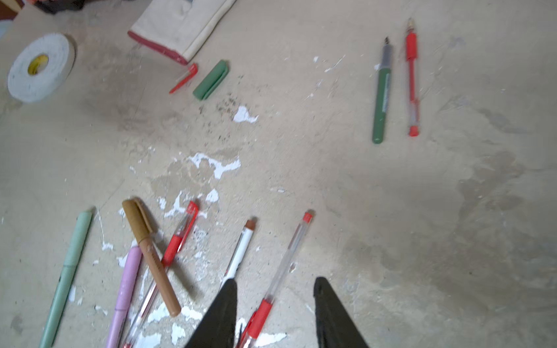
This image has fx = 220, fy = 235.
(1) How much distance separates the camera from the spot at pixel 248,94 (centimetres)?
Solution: The z-distance from the camera to the spot at pixel 248,94 is 27.5 cm.
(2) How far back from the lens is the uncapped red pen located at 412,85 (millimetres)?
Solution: The distance from the camera to the uncapped red pen located at 412,85 is 235 mm.
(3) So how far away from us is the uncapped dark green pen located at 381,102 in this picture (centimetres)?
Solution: Along the camera's viewing axis, the uncapped dark green pen located at 381,102 is 23.2 cm out.
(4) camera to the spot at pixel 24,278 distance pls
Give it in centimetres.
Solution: The camera sees the spot at pixel 24,278 at a depth of 26.6 cm.
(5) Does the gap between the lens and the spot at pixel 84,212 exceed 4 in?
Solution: Yep.
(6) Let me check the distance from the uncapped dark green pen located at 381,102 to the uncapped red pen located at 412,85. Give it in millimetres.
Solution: A straight line from the uncapped dark green pen located at 381,102 to the uncapped red pen located at 412,85 would be 39 mm long.
